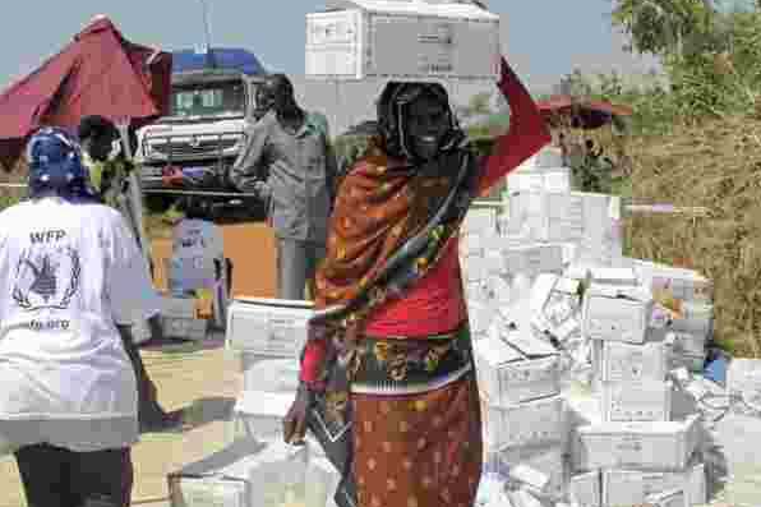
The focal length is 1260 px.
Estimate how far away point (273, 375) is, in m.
5.723
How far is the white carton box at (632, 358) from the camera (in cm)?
641.0
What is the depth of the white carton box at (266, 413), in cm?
557.4
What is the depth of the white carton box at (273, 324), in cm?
569.5
